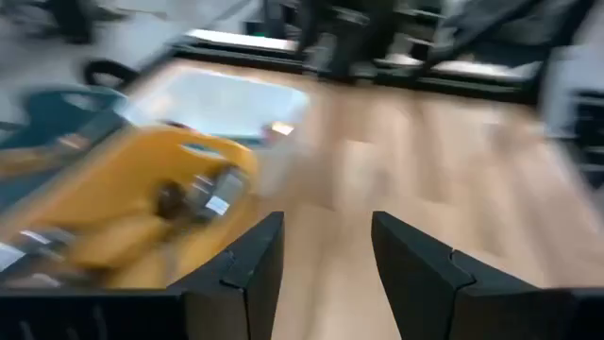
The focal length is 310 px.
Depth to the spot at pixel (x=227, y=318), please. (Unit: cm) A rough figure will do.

The depth is 5 cm.

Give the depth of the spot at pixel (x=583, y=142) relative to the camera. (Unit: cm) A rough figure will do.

Roughly 58 cm.

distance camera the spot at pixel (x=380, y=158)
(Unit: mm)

Depth: 443 mm.

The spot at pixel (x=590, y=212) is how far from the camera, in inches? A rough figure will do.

About 15 in from the camera.

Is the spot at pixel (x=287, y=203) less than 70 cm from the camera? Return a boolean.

true

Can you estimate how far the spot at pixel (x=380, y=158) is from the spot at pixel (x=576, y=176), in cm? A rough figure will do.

They're about 28 cm apart.

